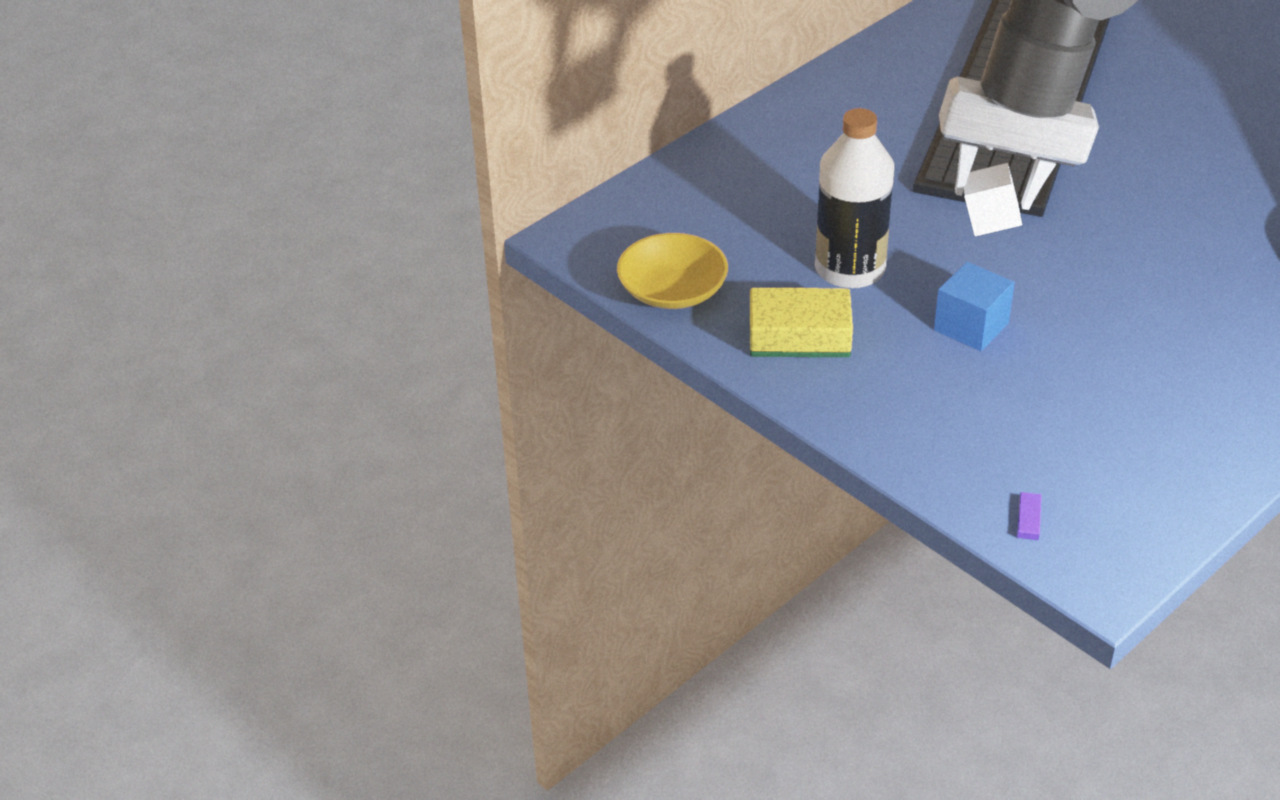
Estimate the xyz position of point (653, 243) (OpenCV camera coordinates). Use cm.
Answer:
(1.3, -14.9, 181.4)

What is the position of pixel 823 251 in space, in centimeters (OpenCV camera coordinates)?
(17.1, -13.9, 178.2)

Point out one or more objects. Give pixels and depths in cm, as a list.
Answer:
- cube (974,306): 169.5 cm

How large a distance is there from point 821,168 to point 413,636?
1.172 metres

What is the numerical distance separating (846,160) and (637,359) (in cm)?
48.3

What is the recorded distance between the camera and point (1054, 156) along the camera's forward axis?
1438 millimetres

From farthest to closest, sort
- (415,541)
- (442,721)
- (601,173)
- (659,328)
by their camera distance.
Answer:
(415,541) → (442,721) → (601,173) → (659,328)

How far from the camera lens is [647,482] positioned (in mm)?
2264

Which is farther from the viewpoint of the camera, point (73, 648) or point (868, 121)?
point (73, 648)

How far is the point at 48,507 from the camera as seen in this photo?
9.368 ft

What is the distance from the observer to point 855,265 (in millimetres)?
1774

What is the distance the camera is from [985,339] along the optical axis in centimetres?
171.7

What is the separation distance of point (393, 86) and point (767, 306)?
208.8 centimetres

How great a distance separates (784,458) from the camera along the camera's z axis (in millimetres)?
2475

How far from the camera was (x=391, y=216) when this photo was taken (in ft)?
11.021

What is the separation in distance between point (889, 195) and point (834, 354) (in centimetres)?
15.6

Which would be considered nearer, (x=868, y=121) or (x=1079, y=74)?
(x=1079, y=74)

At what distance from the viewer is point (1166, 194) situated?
1.886m
